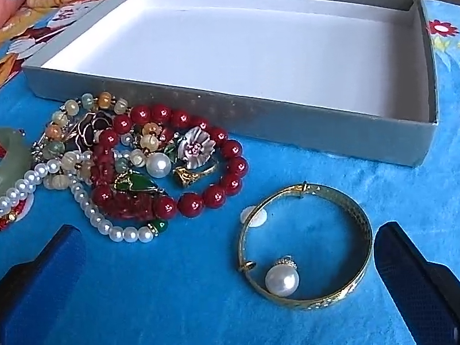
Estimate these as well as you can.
Query: If the robot picked up the pearl pendant at (282,278), would it need to carry it left or right to reach the metal flower at (196,146)? Return JSON.
Result: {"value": "left"}
Query: Would you say the metal flower at (196,146) is wider than 3 cm? Return JSON.
Result: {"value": false}
Query: If the pearl pendant at (282,278) were pushed to the shallow grey box at (263,58), would it move closer to the viewer or farther from the viewer? Return JSON.
Result: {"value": "farther"}
